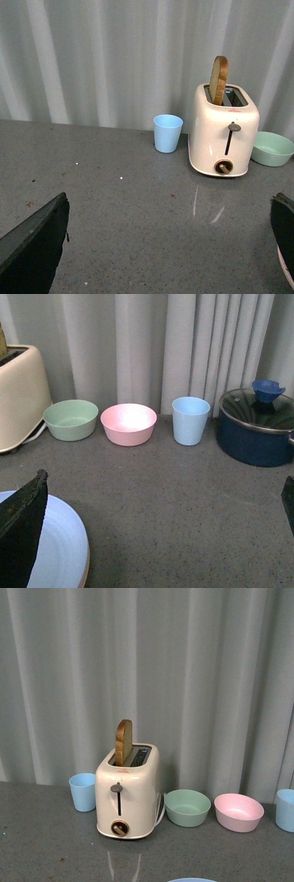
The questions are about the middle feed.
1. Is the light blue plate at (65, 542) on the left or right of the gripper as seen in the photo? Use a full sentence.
The light blue plate at (65, 542) lies to the gripper's left.
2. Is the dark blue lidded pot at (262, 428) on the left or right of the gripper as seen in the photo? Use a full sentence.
The dark blue lidded pot at (262, 428) lies to the gripper's right.
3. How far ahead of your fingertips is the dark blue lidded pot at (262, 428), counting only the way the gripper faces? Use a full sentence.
Only counting the approach direction, the dark blue lidded pot at (262, 428) is forward of the fingertip plane by 34 cm.
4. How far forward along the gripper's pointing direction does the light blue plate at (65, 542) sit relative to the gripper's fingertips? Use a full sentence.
The approach-axis offset between the TCP and the light blue plate at (65, 542) is 16 cm.
